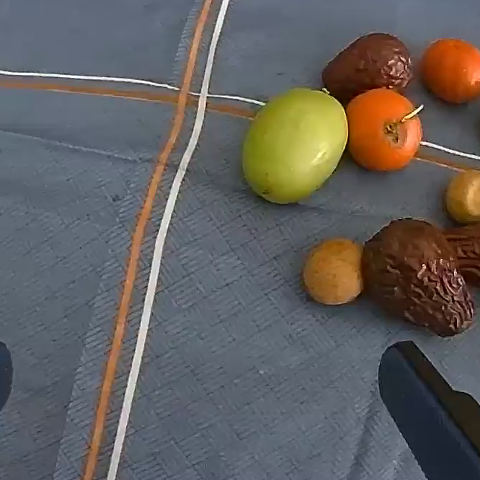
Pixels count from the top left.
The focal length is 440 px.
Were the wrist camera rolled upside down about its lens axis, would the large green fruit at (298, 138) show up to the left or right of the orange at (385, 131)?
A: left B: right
B: right

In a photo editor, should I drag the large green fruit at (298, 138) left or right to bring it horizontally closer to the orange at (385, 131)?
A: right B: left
A: right

